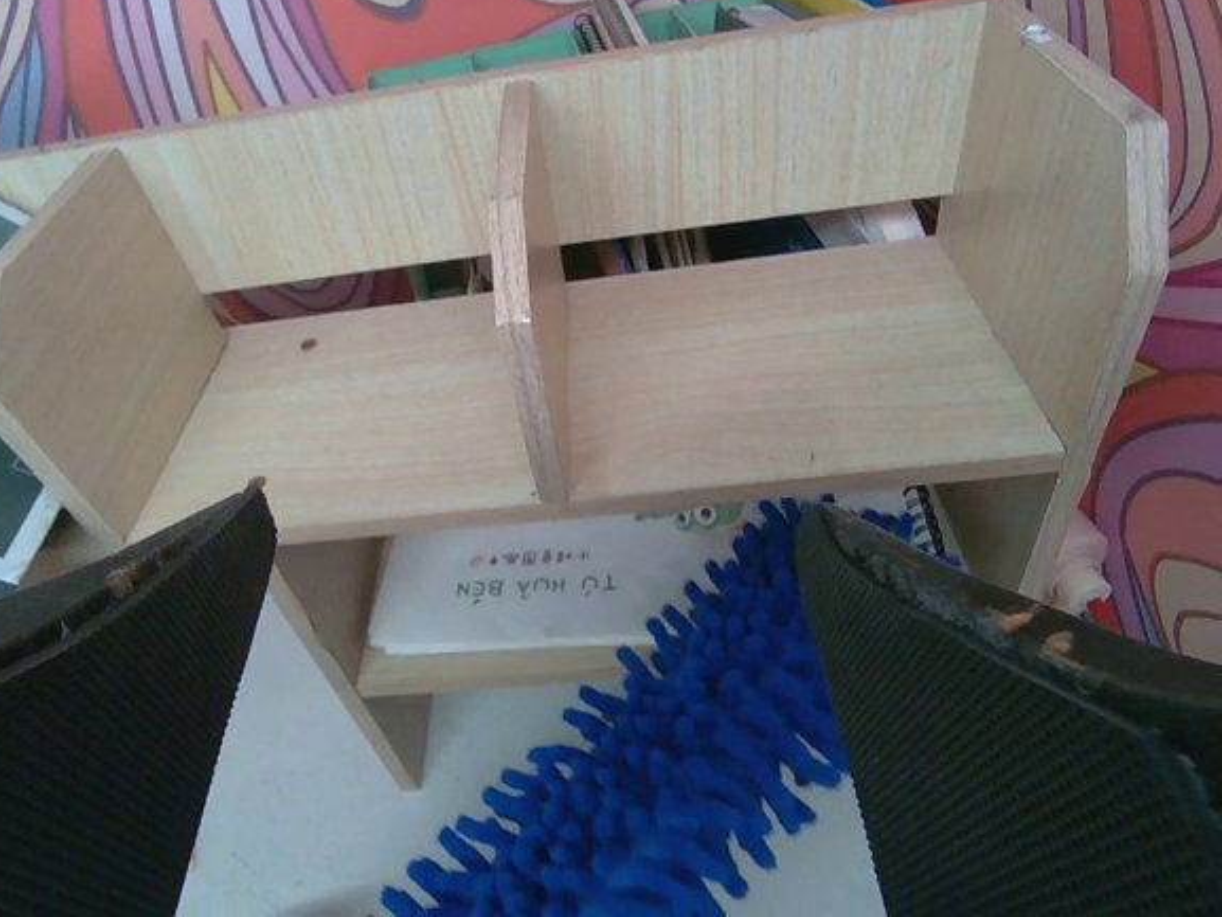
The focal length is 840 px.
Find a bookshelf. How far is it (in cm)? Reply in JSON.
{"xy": [782, 375], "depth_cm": 35.1}
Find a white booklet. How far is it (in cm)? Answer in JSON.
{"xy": [541, 583], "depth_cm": 43.2}
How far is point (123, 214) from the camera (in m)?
0.37
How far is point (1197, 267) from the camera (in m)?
0.37
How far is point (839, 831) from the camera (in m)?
0.45
